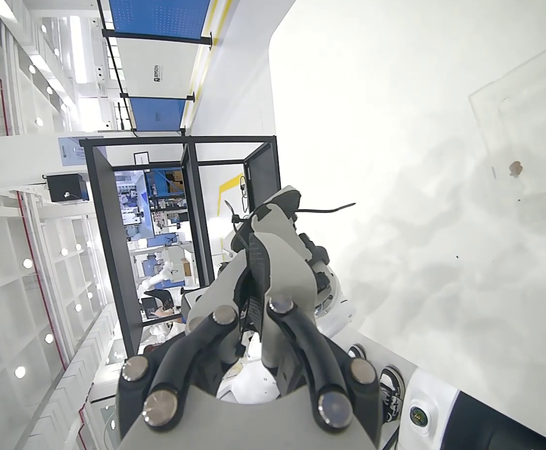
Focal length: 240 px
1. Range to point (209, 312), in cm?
roughly 8.7 centimeters
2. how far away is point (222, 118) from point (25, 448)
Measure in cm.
roughly 472.6 centimeters
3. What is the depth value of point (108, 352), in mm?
roughly 4171 millimeters
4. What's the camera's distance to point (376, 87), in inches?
roughly 12.4 inches
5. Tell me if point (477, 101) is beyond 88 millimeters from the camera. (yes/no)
yes
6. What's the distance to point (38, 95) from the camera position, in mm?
roughly 3559 millimeters
